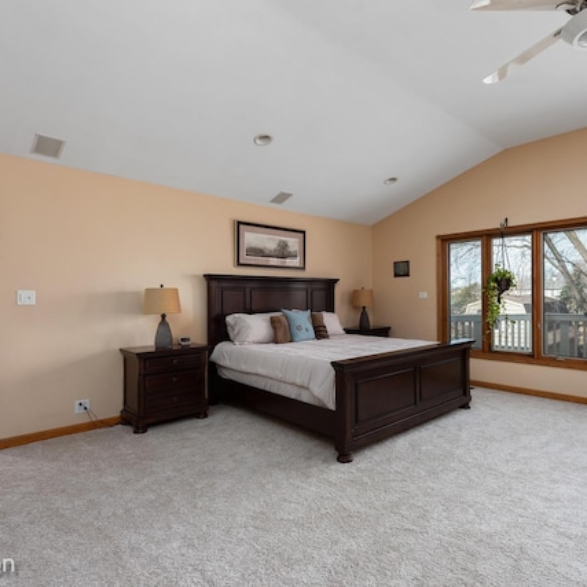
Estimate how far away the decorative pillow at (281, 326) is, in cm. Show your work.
Endpoints: (277, 313), (283, 343)
Actual span ~ 34.1 cm
Apparent span = sqrt((283 - 277)**2 + (343 - 313)**2) = 31 px
Focal length ~ 400 px
Distance from the camera = focal length * actual span / apparent span = 400 * 34.1 / 31 = 440.0 cm
